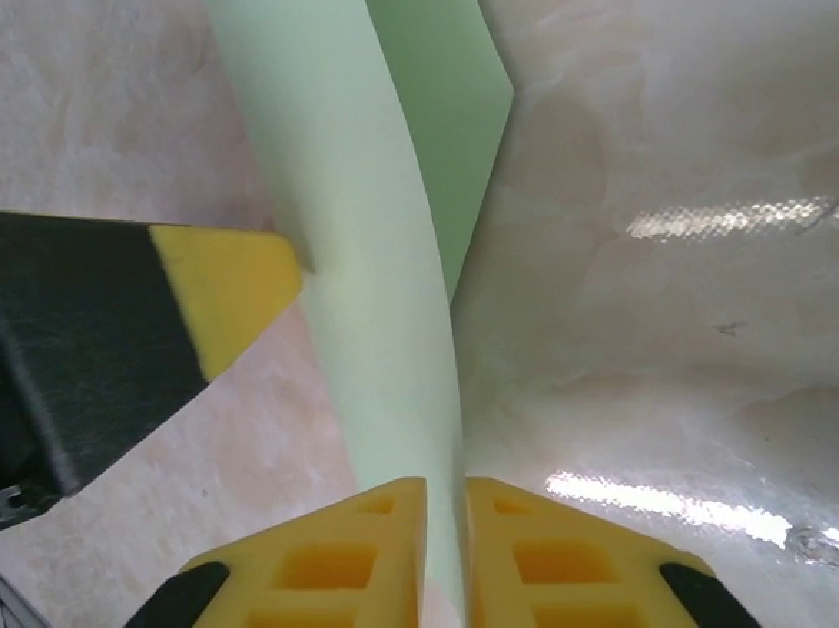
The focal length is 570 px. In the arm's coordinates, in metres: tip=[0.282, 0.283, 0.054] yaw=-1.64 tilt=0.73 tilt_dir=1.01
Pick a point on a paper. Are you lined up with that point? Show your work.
Paper: at (307, 62)
Spot straight below the gripper: (567, 426)
Gap right in the picture ≈ -0.081 m
Gap up in the picture ≈ 0.092 m
Picture right, in the arm's axes = (cos(yaw), sin(yaw)) = (cos(-1.64), sin(-1.64)) = (-0.069, -0.998)
Picture up, in the arm's axes = (-sin(yaw), cos(yaw)) = (0.998, -0.069)
Move = gap right × picture right + gap up × picture up = -0.081 × (-0.069, -0.998) + 0.092 × (0.998, -0.069) = (0.097, 0.074) m
New position = tip + move = (0.282, 0.283) + (0.097, 0.074) = (0.379, 0.357) m
Distance to move = √(0.097² + 0.074²) = 0.122 m
Lined up (within 0.02 m)? 0.122 ≥ 0.02, so no
